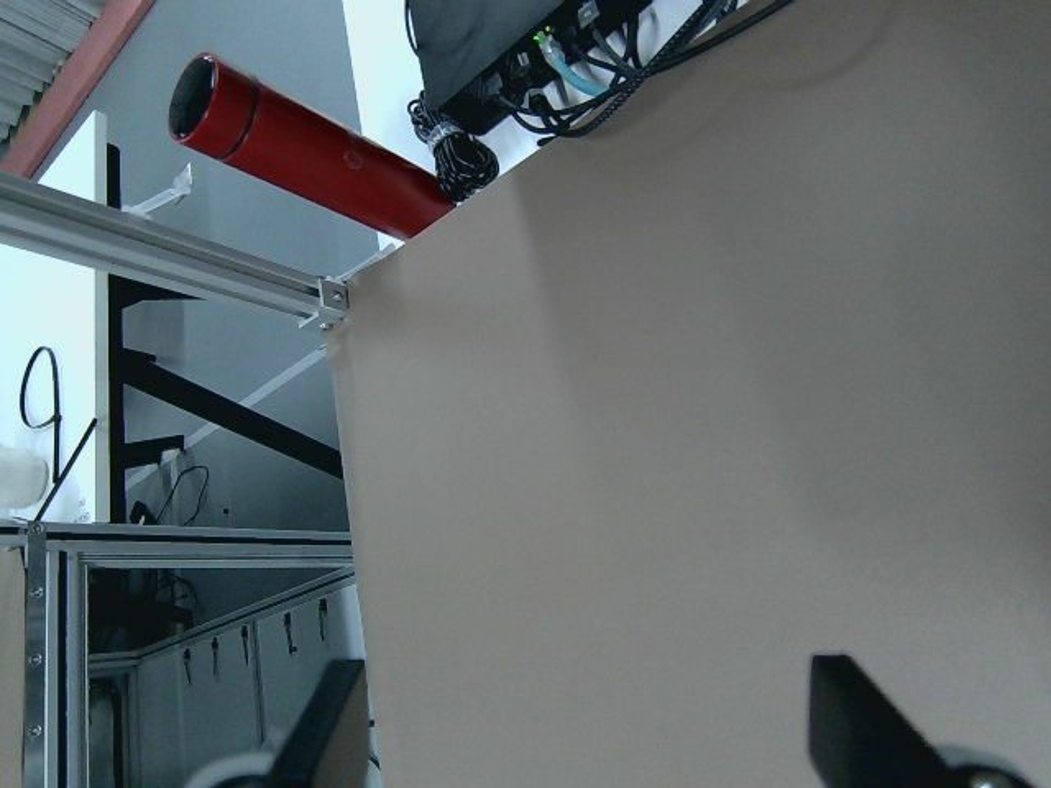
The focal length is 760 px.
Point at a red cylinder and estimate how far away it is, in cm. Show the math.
Pixel: (257, 146)
Opposite edges: (176, 88), (427, 224)
Span in pixels = √((427 − 176)² + (224 − 88)²) = 285 px
Actual span ≈ 20.2 cm
Distance = focal length × actual span ÷ span in pixels = 760 × 20.2 ÷ 285 = 53.9 cm
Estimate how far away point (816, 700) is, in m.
0.134
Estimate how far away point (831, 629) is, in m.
0.348
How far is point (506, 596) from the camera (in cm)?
49.2
